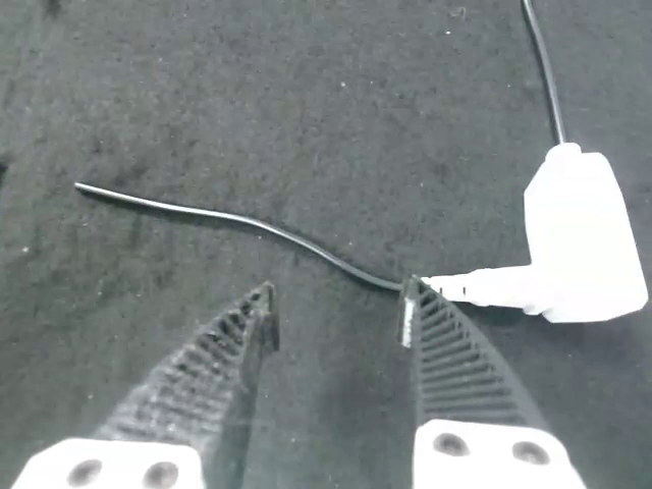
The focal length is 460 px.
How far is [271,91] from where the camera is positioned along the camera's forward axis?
17.9cm

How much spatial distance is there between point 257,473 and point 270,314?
6.0 centimetres

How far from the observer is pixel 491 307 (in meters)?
0.16

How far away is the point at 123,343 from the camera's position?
0.511ft

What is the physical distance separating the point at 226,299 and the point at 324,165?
0.06 meters

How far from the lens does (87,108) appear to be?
0.18 m

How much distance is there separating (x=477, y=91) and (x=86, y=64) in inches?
6.01

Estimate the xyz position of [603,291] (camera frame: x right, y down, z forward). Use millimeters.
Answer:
(80, 15, 131)

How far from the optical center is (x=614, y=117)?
0.17 meters

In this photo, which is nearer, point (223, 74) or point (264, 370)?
point (264, 370)

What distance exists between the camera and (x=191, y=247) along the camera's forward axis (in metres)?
0.16

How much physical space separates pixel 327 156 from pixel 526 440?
0.388ft

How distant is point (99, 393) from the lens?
0.499 ft

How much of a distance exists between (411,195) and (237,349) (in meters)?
0.09

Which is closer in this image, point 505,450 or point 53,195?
point 505,450

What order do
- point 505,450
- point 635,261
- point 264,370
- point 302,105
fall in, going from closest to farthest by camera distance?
point 505,450 → point 635,261 → point 264,370 → point 302,105

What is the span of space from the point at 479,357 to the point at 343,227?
0.250 ft

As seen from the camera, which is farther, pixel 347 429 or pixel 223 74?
pixel 223 74

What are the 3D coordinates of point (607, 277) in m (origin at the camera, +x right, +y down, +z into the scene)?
(0.081, 0.011, 0.131)

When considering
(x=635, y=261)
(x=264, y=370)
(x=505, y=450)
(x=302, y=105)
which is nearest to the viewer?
(x=505, y=450)

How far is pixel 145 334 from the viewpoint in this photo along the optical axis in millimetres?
156

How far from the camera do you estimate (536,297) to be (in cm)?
14.1

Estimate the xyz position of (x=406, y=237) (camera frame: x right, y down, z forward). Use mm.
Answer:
(31, 0, 164)
